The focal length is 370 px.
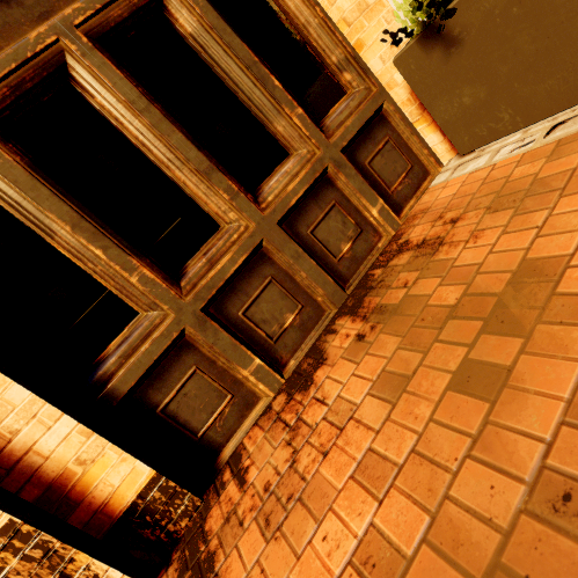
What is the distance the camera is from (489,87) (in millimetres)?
2129

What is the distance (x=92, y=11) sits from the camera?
81.4 inches

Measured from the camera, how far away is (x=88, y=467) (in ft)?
6.26

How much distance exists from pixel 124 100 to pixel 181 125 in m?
0.32

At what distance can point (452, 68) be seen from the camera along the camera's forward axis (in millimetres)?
2189

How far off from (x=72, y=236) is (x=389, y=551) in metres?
2.04

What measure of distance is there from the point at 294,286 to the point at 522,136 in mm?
1721

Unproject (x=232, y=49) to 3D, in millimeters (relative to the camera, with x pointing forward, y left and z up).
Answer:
(2347, 351, 1511)

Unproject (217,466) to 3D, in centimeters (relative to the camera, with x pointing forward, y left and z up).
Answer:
(229, 43, -108)

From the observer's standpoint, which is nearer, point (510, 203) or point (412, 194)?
point (510, 203)

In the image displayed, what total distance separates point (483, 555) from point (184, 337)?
5.89 ft

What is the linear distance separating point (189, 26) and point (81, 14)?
23.3 inches

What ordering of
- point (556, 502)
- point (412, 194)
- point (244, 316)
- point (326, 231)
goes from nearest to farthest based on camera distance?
point (556, 502), point (244, 316), point (326, 231), point (412, 194)

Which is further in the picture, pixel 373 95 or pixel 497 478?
pixel 373 95

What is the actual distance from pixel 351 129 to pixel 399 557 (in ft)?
8.24

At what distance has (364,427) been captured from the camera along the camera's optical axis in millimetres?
1528

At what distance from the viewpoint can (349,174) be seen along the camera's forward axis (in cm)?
264

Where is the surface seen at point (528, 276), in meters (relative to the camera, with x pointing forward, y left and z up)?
(1.42, -0.95, 0.05)

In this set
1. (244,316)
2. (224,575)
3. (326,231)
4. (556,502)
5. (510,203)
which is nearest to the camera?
(556,502)

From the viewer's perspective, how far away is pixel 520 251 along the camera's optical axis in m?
1.55

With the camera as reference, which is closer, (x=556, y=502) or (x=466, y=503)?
(x=556, y=502)

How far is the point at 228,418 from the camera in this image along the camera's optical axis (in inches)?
92.6

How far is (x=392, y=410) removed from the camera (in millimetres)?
1486
